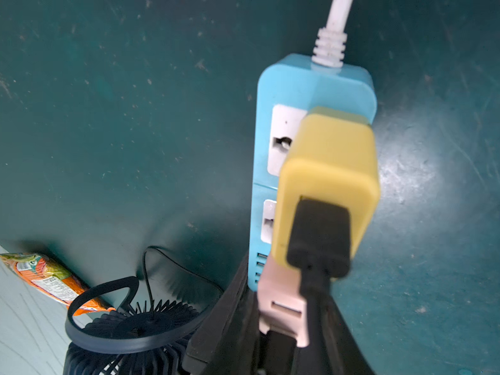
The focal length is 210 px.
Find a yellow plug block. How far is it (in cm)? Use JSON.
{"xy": [330, 166], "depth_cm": 6.3}
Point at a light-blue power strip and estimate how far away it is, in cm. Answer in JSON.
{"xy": [296, 84], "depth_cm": 8.5}
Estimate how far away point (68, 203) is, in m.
0.250
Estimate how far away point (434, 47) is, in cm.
9.4
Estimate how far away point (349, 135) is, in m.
0.072
